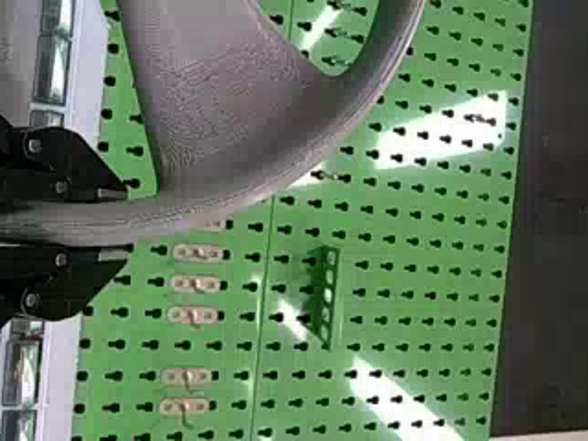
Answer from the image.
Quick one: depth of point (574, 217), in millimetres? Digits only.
938
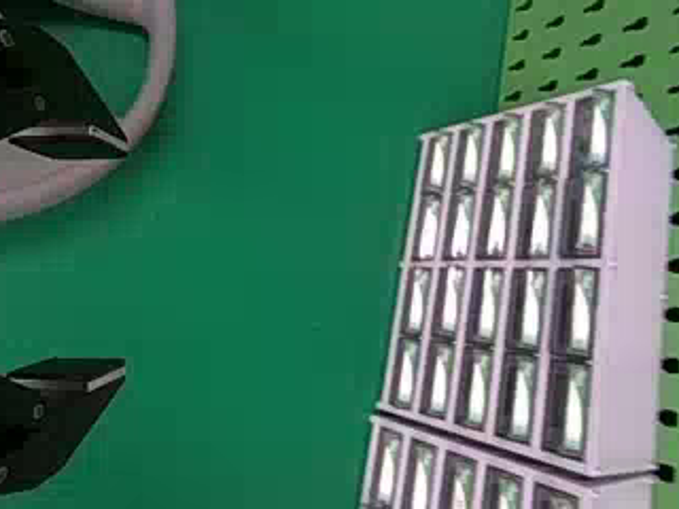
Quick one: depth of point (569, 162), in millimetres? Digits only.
418
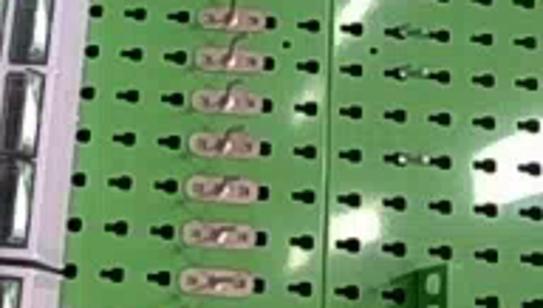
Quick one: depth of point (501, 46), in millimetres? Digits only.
767
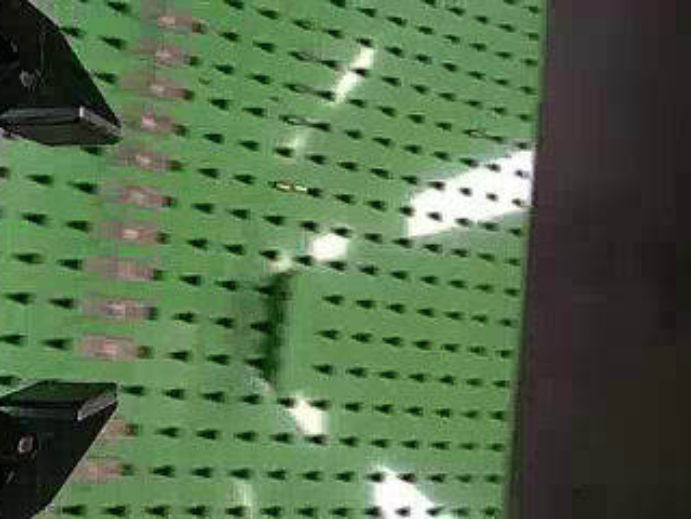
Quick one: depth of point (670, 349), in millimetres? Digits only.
959
